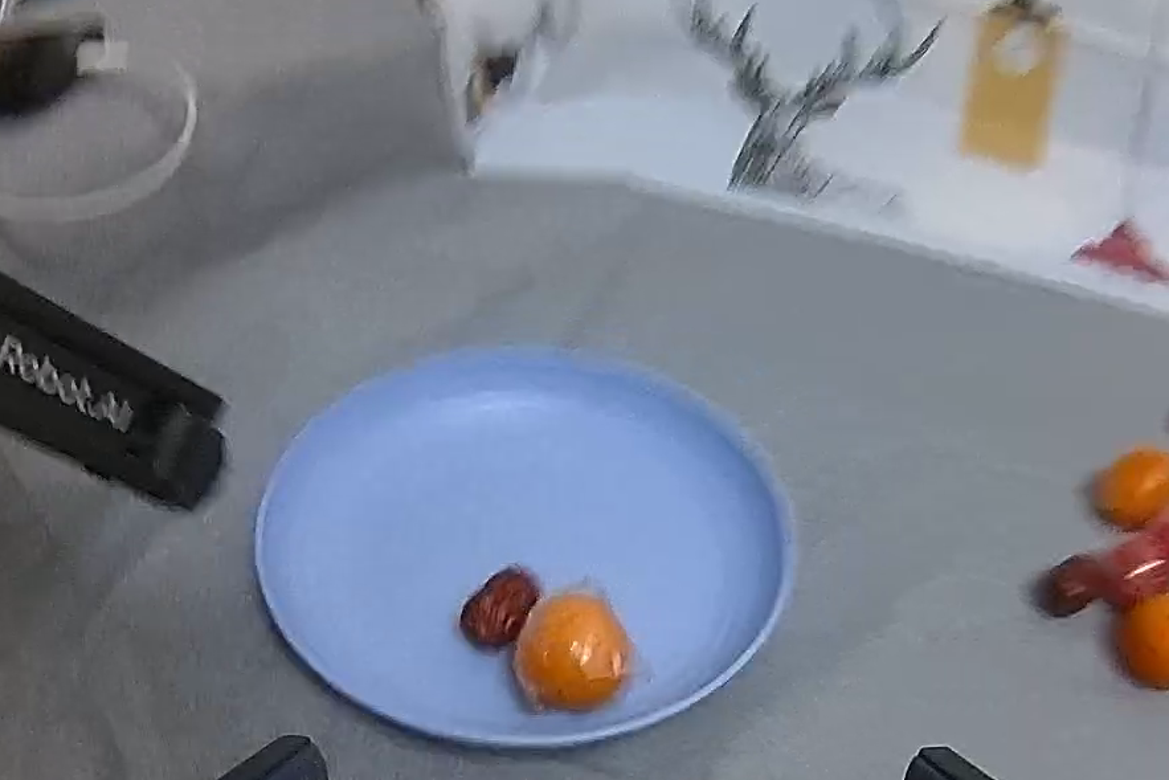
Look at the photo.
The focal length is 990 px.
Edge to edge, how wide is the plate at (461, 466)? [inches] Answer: 7.8in
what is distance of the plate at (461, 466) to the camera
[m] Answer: 0.407m
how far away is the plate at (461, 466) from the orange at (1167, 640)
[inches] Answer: 11.6in
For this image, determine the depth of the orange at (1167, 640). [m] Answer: 0.343m
